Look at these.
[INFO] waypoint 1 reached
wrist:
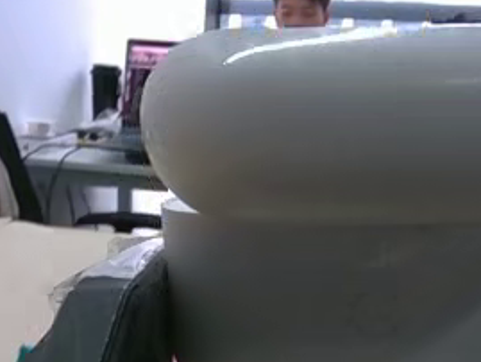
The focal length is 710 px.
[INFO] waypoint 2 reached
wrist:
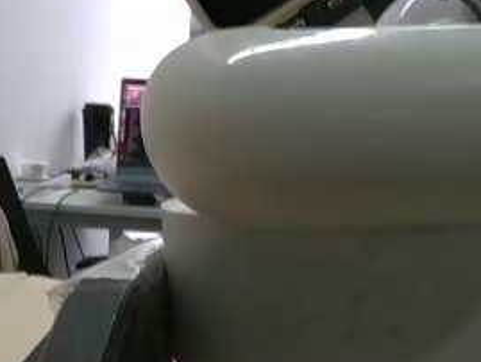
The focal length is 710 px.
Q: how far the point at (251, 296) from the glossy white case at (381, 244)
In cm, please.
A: 1.8cm
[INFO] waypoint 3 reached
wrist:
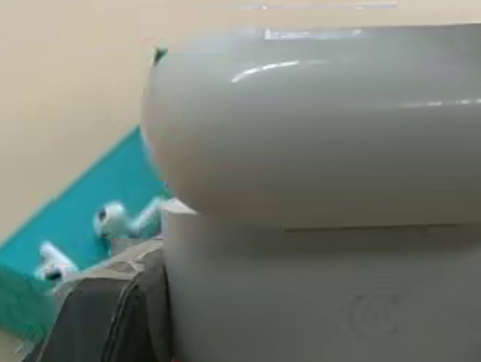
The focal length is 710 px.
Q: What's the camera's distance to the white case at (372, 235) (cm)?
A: 8.2cm
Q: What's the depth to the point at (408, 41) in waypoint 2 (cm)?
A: 7.8cm
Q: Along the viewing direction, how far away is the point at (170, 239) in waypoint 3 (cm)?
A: 9.0cm
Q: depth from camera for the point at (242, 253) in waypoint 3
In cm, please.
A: 8.4cm
